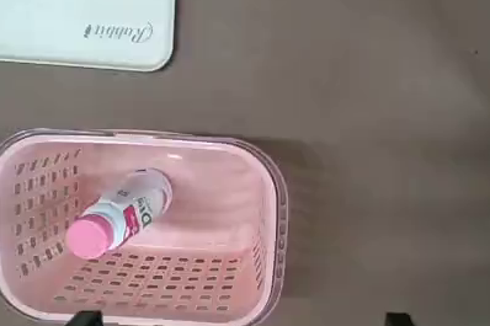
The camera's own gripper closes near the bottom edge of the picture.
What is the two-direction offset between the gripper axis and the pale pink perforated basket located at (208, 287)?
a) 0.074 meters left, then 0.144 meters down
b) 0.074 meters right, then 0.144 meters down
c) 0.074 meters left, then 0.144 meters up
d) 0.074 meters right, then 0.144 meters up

a) 0.074 meters left, then 0.144 meters down

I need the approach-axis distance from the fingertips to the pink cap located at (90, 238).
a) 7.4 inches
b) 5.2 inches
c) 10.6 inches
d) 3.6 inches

c) 10.6 inches

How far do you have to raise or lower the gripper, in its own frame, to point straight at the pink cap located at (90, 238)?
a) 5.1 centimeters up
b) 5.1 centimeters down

b) 5.1 centimeters down

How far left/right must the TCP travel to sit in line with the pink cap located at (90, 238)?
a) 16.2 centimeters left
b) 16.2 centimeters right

a) 16.2 centimeters left

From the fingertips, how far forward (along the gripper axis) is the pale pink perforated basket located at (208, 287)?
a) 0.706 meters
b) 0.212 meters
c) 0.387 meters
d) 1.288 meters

c) 0.387 meters

